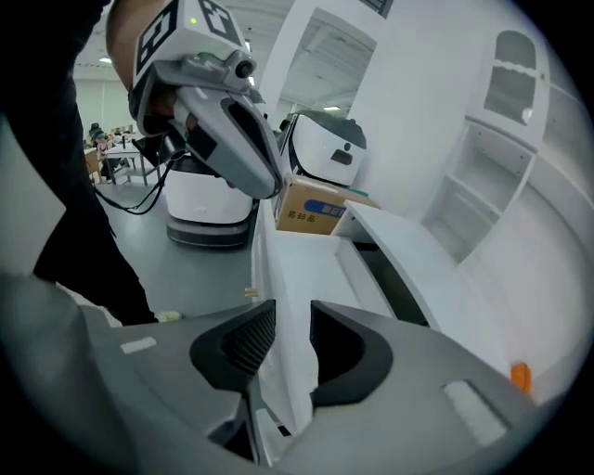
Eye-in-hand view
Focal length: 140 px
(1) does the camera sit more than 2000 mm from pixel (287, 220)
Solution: no
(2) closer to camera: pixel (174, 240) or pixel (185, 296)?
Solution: pixel (185, 296)
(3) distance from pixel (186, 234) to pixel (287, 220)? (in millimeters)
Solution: 677
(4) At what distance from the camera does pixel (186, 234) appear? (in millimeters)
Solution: 780
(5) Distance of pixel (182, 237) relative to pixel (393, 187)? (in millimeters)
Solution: 1411
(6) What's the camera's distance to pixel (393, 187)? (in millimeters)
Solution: 759
